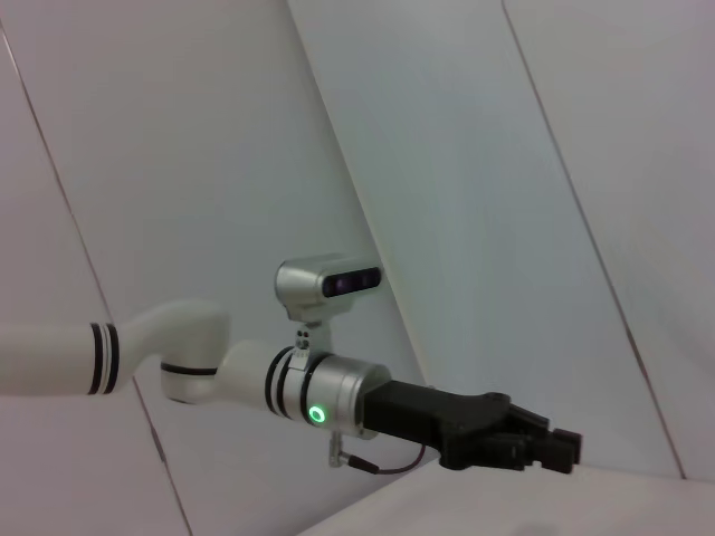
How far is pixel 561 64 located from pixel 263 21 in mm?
449

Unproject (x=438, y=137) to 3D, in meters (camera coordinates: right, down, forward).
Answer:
(0.077, -0.139, 0.711)

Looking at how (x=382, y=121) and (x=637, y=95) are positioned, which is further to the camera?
(x=382, y=121)

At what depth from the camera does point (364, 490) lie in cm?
84.3

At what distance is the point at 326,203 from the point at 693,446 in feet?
1.641

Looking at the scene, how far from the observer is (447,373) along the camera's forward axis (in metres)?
0.838

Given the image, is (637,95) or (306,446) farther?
(306,446)

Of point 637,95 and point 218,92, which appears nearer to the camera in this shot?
point 637,95

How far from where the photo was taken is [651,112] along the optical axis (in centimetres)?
50.3

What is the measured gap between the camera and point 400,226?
0.818m

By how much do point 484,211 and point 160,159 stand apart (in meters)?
0.374

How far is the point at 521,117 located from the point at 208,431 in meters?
0.476

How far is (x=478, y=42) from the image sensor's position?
621mm

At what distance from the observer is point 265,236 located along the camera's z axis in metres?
0.828

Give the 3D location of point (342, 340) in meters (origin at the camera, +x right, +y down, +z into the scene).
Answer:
(-0.029, 0.089, 0.860)

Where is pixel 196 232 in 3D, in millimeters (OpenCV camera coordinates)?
(-197, -43, 789)

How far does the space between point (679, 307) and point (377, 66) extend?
0.409 meters

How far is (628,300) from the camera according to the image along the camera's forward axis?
57.8 centimetres

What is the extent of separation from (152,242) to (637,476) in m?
0.558

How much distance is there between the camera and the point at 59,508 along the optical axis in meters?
0.685

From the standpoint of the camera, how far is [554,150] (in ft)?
1.937
